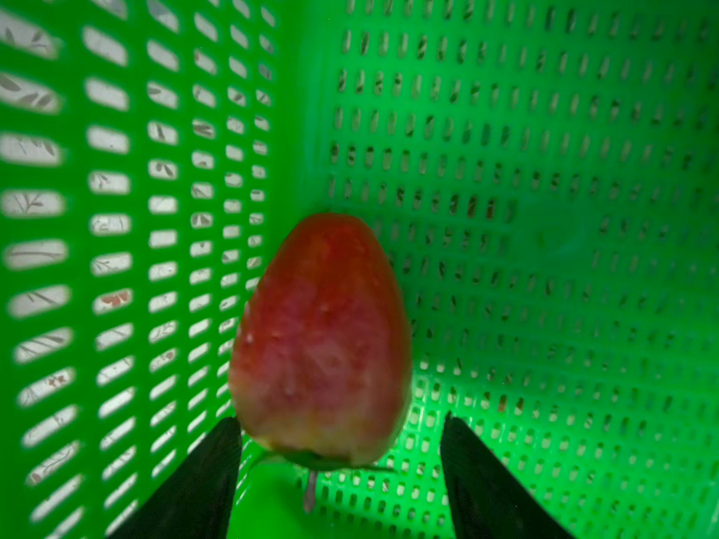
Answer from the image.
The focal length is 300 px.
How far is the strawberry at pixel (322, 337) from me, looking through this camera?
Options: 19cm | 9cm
9cm
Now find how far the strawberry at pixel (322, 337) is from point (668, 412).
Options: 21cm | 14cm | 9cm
14cm
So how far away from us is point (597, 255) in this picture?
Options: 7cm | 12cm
12cm
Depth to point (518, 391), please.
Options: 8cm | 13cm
13cm
